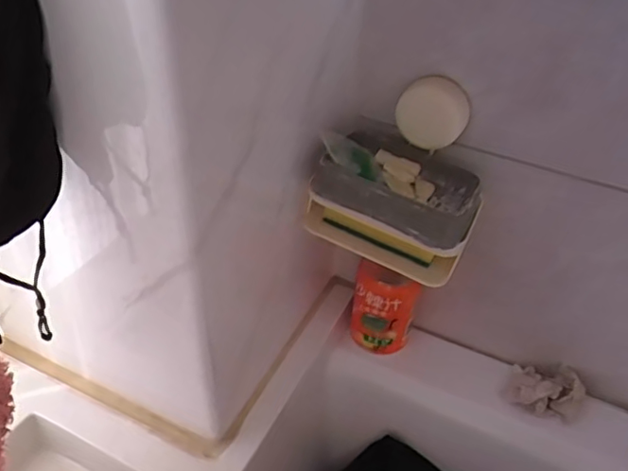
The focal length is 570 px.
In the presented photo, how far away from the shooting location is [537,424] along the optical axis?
53.8 centimetres

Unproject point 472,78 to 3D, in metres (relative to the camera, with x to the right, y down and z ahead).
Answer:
(0.120, -0.120, 0.438)

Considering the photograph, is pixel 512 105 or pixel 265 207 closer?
pixel 512 105

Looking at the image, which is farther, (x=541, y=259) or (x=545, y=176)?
(x=541, y=259)

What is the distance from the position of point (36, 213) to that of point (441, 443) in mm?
432

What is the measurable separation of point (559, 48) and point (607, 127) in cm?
7.1

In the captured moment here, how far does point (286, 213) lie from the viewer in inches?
19.49

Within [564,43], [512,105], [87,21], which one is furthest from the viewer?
[512,105]

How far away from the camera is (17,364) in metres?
0.537

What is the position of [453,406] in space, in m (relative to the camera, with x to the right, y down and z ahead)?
(0.136, 0.166, 0.561)

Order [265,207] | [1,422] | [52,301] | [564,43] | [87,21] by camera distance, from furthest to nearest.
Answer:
[52,301] > [265,207] > [564,43] > [87,21] > [1,422]

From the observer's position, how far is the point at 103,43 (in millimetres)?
314

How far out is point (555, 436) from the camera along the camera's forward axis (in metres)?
0.530

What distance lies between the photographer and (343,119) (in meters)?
0.512

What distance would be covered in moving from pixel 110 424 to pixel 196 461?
86 millimetres

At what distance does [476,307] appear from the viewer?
0.582 meters

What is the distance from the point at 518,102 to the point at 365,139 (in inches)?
4.89

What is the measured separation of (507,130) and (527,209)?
0.072 m

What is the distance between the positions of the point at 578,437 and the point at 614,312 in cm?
12.1

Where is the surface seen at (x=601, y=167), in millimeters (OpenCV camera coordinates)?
(217, -51, 434)

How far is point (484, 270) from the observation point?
551 millimetres

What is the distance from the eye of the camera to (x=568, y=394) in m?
0.532

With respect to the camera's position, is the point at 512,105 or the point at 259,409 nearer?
the point at 512,105
